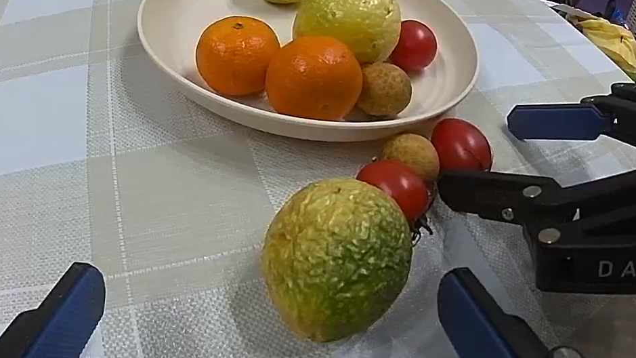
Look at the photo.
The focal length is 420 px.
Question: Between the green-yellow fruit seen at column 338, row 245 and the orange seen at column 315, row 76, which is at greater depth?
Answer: The orange

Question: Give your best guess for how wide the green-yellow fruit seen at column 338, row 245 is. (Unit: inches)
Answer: Approx. 2.1 in

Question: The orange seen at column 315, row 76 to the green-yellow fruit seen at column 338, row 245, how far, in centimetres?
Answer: Approx. 10.2 cm

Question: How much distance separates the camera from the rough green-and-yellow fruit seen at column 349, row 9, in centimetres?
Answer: Approx. 22.5 cm

